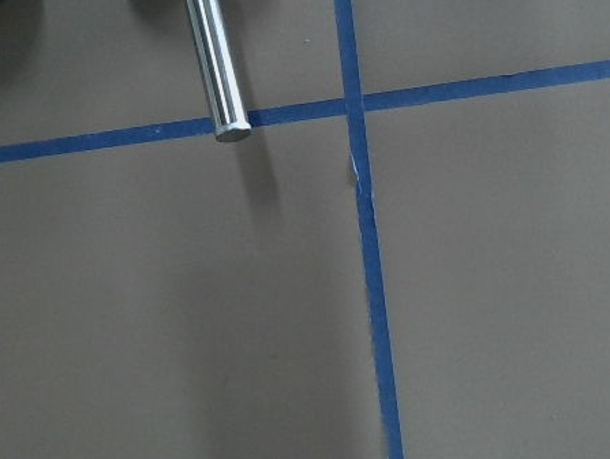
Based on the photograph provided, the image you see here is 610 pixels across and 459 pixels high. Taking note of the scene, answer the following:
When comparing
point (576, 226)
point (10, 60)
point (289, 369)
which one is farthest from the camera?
point (10, 60)

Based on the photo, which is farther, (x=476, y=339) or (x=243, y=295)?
(x=243, y=295)

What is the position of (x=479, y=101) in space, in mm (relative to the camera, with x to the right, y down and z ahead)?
(98, -72, 347)

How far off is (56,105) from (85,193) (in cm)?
5.7

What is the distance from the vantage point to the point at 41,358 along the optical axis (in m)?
0.39

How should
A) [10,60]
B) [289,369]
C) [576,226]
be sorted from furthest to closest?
[10,60] > [289,369] > [576,226]

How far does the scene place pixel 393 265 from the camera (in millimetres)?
356

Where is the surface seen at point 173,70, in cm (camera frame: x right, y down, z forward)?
(-7.8, -9.5, 37.8)

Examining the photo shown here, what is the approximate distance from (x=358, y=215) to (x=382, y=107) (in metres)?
0.06

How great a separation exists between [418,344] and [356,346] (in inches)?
1.36

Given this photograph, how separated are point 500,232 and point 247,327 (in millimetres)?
154

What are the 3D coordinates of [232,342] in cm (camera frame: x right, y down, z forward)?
(-4.2, 6.5, 37.3)

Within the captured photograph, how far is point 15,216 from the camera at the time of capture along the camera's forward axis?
397 millimetres

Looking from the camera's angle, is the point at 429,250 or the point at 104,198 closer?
the point at 429,250

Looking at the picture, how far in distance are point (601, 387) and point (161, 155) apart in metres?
0.28

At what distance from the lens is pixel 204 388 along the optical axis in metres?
0.38

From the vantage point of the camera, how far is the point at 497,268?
34.6 cm

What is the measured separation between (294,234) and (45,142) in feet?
0.54

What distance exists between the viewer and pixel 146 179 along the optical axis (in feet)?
1.25

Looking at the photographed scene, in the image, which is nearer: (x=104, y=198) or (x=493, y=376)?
(x=493, y=376)

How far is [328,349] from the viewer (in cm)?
36.3

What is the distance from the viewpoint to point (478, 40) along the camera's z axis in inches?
13.65

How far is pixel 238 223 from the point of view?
372 mm
